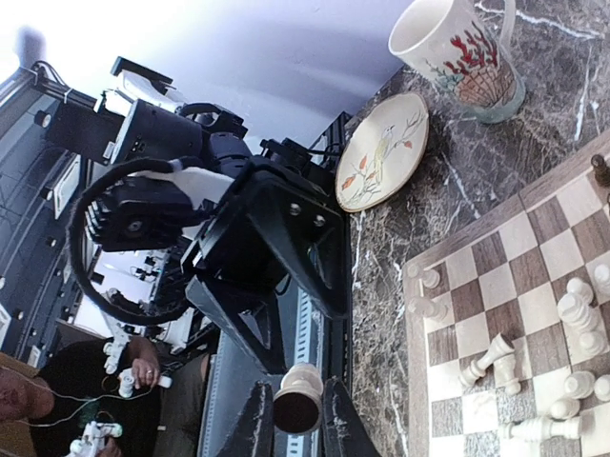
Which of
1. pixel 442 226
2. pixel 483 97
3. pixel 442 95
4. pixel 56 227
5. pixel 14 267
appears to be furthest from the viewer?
pixel 56 227

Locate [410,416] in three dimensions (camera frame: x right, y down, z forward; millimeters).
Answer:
(98, 160, 236)

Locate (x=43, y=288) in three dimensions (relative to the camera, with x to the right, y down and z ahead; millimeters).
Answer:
(-3330, 772, 3379)

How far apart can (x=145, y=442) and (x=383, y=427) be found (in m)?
0.941

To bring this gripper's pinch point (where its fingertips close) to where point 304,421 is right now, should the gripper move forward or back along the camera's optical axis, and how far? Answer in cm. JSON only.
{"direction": "back", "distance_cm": 2.3}

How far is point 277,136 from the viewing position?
0.775 metres

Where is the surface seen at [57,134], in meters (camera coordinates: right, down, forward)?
(-0.701, -0.279, 0.759)

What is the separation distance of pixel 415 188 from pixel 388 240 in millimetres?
73

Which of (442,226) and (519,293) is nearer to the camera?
(519,293)

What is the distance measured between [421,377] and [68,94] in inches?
35.85

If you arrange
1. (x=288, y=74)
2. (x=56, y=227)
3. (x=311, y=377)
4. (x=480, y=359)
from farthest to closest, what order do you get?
(x=56, y=227)
(x=288, y=74)
(x=480, y=359)
(x=311, y=377)

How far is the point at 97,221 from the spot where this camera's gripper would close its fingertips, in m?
0.118

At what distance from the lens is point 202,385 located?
807 mm

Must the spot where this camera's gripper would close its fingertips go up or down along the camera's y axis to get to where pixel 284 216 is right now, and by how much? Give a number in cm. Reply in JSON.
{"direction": "up", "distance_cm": 5.9}

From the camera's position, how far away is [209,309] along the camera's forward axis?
7.55 inches

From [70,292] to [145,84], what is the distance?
4337mm

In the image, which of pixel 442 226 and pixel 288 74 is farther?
pixel 288 74

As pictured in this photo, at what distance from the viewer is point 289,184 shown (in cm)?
20.1

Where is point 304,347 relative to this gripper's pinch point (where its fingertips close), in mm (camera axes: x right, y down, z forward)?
(12, 121, 364)

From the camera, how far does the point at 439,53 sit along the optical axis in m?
0.239

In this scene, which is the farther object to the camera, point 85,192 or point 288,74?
point 288,74

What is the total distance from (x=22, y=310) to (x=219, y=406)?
13.959 ft

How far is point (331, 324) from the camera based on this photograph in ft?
1.425

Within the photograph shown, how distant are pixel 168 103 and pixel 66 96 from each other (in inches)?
18.84

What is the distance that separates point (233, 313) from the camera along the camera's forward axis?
190mm

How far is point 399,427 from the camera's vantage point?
0.265 m

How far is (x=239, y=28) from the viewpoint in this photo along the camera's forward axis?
0.544 metres
